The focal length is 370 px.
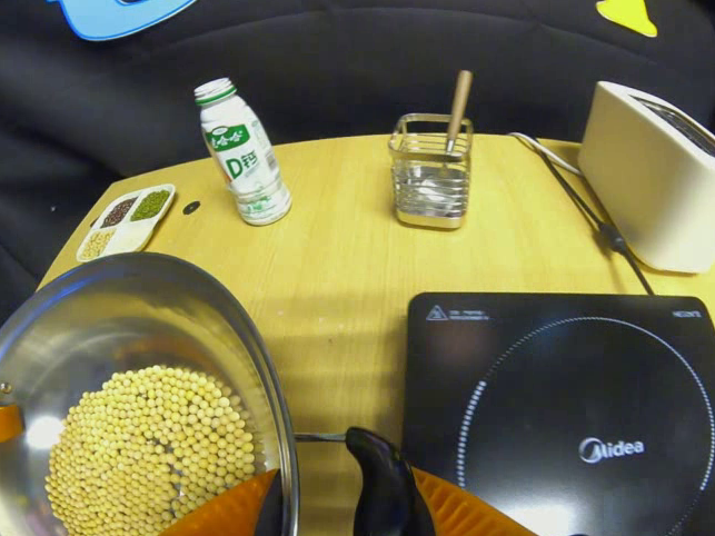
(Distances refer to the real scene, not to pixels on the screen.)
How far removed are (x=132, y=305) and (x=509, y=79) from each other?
0.695 m

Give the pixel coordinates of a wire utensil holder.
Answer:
(430, 177)

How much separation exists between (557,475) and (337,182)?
43.5 cm

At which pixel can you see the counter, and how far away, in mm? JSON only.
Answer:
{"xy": [338, 276], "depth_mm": 354}

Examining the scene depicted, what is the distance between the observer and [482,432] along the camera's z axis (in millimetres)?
182

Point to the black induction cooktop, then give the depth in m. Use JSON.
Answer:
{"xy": [570, 444], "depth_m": 0.164}

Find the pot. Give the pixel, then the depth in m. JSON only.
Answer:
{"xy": [102, 320], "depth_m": 0.193}

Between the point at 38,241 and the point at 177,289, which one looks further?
the point at 38,241

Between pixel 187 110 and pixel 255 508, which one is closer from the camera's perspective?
pixel 255 508

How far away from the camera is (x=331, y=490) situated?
0.202 m

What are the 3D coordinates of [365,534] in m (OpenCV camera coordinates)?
(0.004, 0.092, 0.081)

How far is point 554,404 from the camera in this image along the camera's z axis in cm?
18.5

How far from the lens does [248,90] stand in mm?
559

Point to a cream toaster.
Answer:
(666,180)

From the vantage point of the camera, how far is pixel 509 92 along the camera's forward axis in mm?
563

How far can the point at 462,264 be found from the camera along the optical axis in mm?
342

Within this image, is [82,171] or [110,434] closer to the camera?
[110,434]

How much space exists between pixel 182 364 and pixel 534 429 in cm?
22.5

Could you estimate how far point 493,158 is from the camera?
1.531 ft

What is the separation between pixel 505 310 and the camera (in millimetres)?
242

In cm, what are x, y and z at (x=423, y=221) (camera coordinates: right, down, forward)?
(6.9, -5.6, 37.1)

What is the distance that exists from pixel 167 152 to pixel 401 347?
0.645 metres

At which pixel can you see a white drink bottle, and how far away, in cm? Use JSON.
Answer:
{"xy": [242, 170], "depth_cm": 35.7}
